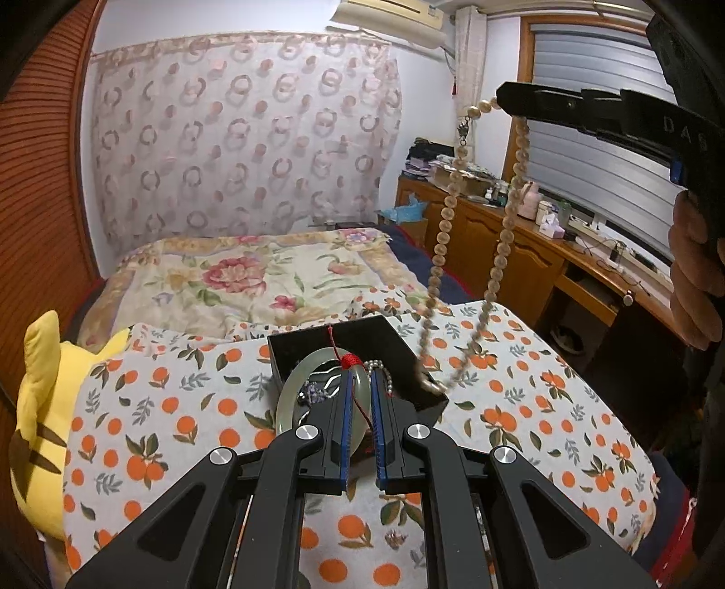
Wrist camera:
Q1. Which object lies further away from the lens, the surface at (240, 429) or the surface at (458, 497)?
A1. The surface at (240, 429).

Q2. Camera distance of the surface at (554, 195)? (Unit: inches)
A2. About 55.1 inches.

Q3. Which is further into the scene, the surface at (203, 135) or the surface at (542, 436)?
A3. The surface at (203, 135).

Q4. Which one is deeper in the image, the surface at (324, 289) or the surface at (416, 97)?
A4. The surface at (416, 97).

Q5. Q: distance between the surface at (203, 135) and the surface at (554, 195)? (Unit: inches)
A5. About 92.6 inches.

